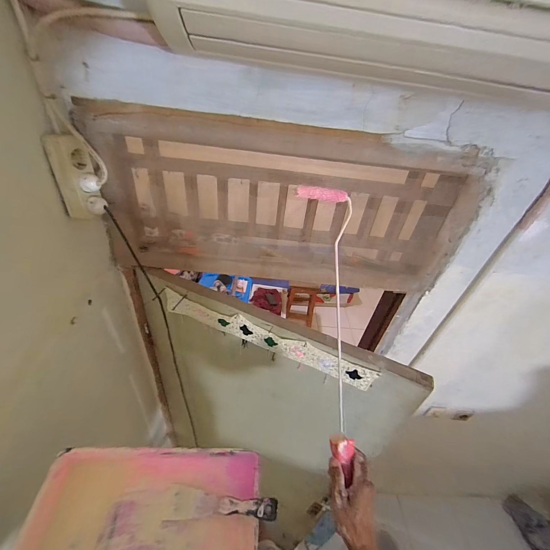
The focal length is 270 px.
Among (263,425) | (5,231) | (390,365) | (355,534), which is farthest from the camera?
(263,425)

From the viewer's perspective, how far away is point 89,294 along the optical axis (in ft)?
2.221

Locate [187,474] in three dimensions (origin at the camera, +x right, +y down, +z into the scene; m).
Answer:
(-0.163, 0.370, 0.502)

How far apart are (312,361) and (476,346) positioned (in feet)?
2.872

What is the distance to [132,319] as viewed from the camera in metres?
0.917

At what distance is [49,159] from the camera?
513 millimetres

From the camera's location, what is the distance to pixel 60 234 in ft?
1.868

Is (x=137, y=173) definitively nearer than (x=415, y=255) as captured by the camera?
Yes

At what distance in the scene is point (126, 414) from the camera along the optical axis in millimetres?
1017

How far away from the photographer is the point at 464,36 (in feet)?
1.390

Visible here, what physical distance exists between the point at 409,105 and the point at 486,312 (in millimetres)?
832

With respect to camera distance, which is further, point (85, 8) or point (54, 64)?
point (54, 64)

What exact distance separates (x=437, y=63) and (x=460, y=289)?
60.7cm

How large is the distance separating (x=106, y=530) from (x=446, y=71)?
0.976m

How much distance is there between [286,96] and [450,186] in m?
0.434

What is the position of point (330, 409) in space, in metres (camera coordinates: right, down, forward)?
(0.164, 0.401, 0.804)

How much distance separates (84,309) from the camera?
66.5 centimetres

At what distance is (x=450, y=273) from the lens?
0.779 meters

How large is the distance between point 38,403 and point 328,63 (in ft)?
2.942

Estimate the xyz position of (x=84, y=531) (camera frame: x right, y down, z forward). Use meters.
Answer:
(-0.340, 0.457, 0.483)

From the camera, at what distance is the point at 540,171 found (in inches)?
23.67

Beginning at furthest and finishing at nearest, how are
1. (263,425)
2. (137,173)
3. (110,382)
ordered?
(263,425) > (110,382) > (137,173)

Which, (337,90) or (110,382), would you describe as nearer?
(337,90)
